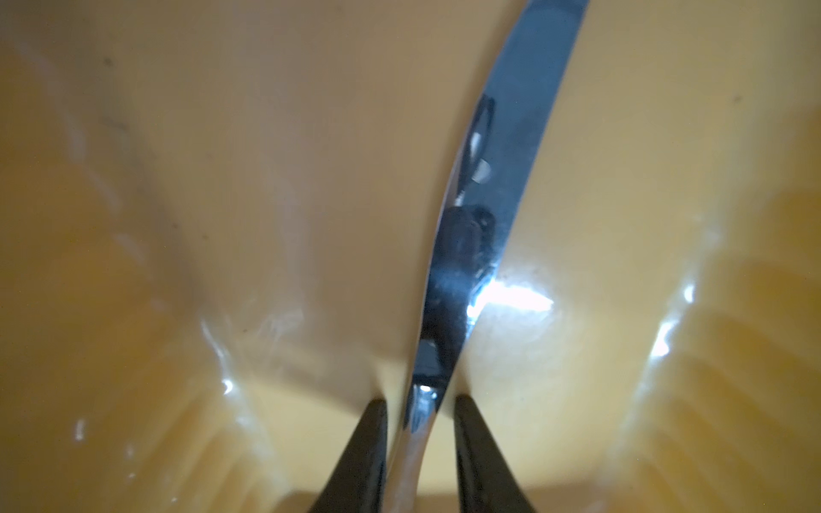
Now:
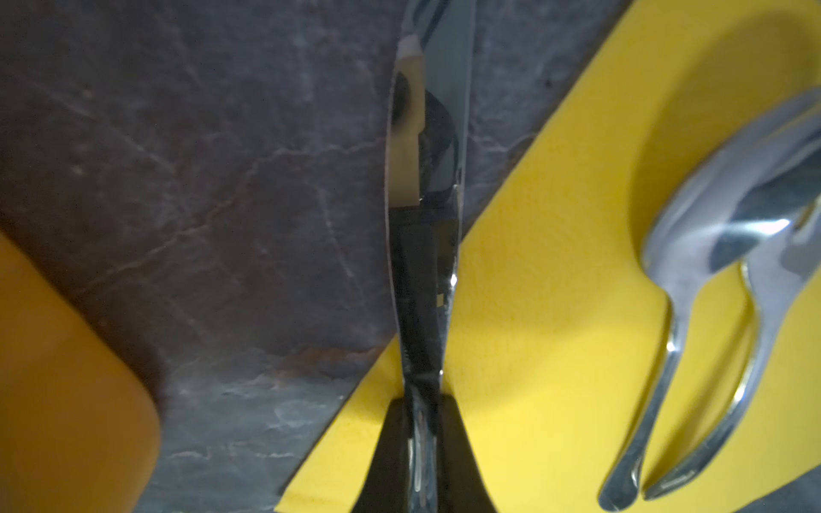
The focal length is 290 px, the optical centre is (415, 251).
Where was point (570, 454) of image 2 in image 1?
out of view
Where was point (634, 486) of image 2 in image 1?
out of view
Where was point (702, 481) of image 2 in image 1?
out of view
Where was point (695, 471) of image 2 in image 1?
out of view
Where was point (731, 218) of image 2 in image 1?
out of view
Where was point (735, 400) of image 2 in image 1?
out of view
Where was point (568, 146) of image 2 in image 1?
out of view
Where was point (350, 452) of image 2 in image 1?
out of view
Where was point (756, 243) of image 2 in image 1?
out of view
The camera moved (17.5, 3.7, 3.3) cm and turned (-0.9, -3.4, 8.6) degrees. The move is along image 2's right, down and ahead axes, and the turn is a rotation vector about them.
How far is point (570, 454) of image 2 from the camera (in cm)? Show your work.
Same point in image 1: out of view, so can't triangulate
Estimated depth ≈ 11.2 cm
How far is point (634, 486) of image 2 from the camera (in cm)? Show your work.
Same point in image 1: out of view, so can't triangulate
Estimated depth ≈ 12.4 cm
